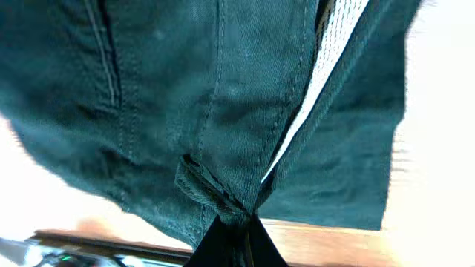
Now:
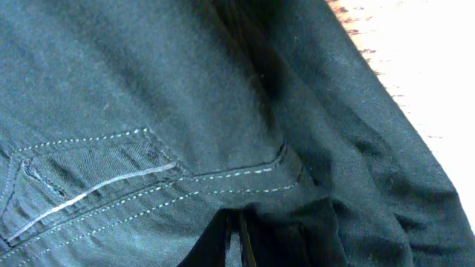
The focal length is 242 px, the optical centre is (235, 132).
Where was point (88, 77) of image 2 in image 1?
out of view
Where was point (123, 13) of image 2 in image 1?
out of view
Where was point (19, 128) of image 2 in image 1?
out of view
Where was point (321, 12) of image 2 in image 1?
out of view
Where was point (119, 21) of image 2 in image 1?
out of view
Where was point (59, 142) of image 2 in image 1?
out of view
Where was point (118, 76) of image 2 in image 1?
out of view
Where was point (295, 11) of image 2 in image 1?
out of view
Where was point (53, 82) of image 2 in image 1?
out of view
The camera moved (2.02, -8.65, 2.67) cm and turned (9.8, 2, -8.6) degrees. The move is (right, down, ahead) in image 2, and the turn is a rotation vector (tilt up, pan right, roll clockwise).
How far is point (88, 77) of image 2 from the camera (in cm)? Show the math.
Same point in image 1: out of view, so can't triangulate
Depth by eye ≈ 8.7 cm
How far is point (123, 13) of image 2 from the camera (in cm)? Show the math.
Same point in image 1: out of view, so can't triangulate
Depth by eye ≈ 7.5 cm
